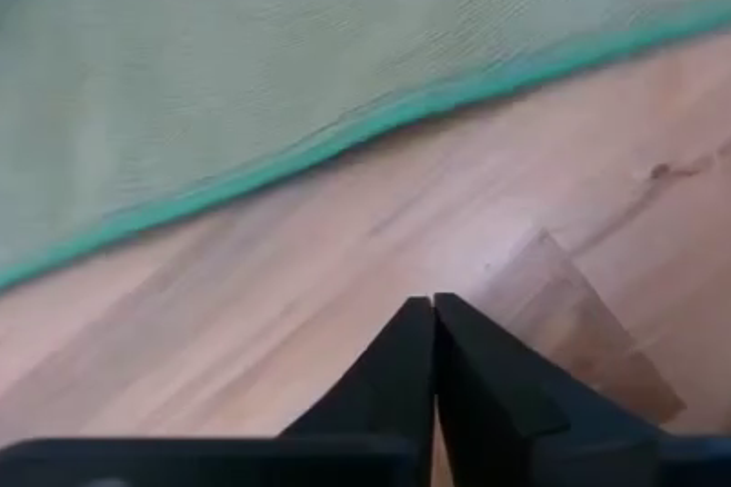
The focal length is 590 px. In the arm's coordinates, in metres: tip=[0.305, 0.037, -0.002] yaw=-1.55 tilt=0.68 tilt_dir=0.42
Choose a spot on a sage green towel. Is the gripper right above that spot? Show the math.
Sage green towel: pixel (86, 55)
Spot straight below the gripper: (438, 325)
Offset right in the image ~ -0.102 m
Offset up in the image ~ 0.080 m
Image right, in the arm's axes = (cos(yaw), sin(yaw)) = (cos(-1.55), sin(-1.55)) = (0.021, -1.000)
Image up, in the arm's axes = (-sin(yaw), cos(yaw)) = (1.000, 0.021)
Move = offset right * image right + offset up * image up = -0.102 * (0.021, -1.000) + 0.080 * (1.000, 0.021) = (0.078, 0.104) m
Goal = tip + move = (0.305, 0.037) + (0.078, 0.104) = (0.383, 0.141) m
Distance to move = sqrt(0.078**2 + 0.104**2) = 0.130 m
Lined up (within 0.02 m)? 0.130 >= 0.02, so no
